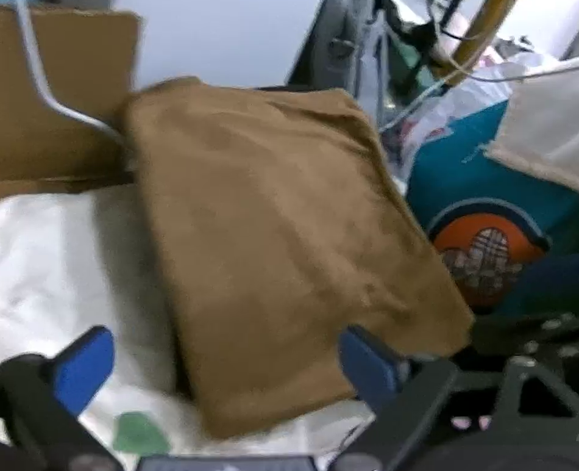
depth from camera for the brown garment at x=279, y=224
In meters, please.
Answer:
0.385m
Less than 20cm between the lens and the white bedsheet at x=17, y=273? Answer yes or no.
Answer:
no
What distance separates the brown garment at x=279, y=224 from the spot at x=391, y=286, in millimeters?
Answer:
123mm
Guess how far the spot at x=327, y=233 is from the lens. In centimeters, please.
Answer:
40.6cm
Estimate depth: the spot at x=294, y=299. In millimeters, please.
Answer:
368mm
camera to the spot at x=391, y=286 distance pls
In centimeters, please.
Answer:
41.3cm
